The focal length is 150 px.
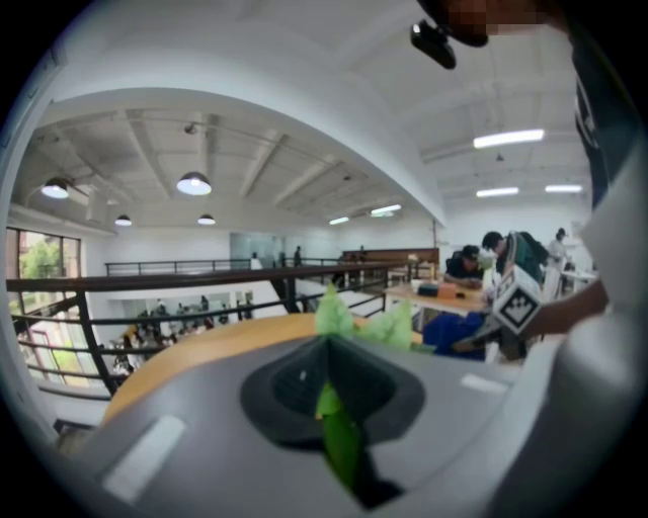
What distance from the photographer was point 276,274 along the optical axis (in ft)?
3.10

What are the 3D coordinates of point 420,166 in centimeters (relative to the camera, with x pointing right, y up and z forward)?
(216.9, 213.2, 282.8)

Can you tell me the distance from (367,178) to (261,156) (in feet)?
9.97

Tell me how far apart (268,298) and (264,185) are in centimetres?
389.5

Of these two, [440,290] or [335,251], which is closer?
[440,290]

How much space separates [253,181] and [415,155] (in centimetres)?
471.3

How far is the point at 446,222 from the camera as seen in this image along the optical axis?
4.53 meters

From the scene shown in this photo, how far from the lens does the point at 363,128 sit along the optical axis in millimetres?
1482

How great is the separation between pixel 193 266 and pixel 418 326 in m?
6.75

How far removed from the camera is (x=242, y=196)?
18.201ft

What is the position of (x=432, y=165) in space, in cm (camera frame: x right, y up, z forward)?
(282.2, 248.7, 314.6)

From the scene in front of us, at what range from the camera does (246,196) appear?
5555 millimetres

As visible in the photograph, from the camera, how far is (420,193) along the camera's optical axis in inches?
103.67

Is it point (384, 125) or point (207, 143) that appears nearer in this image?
point (384, 125)

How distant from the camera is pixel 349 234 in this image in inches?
297.89

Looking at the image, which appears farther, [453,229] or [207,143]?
[453,229]

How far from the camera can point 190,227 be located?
4469mm

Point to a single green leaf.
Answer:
(339, 445)
